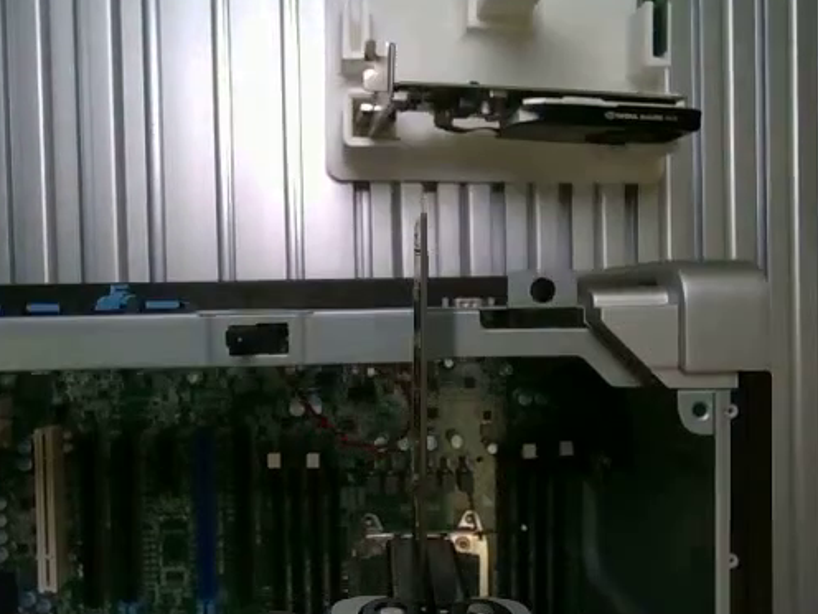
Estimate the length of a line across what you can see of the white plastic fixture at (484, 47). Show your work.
Real size ≈ 18.1 cm
Opposite edges: (327, 47), (652, 47)
Apparent size = 652 - 327 = 325 px
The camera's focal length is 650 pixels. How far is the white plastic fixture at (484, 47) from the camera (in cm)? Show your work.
Distance = focal length · real size / apparent size = 650 · 18.1 / 325 = 36.2 cm
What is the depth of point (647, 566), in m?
0.287
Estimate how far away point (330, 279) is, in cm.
37.3
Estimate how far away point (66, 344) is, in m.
0.204
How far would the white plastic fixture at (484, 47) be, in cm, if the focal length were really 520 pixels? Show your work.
Distance = focal length · real size / apparent size = 520 · 18.1 / 325 = 29.0 cm
